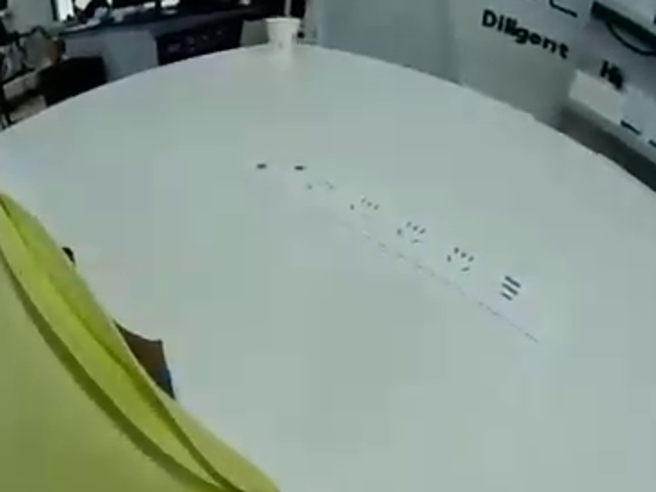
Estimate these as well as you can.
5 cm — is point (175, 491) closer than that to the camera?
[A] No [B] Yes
A

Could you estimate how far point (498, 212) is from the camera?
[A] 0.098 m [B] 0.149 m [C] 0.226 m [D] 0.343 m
D

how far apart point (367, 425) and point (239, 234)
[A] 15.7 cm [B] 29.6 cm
A

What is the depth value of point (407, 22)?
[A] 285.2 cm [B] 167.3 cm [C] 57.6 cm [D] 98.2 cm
D

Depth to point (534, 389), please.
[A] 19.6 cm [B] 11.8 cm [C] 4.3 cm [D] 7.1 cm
A

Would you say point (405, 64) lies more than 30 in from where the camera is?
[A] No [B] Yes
B

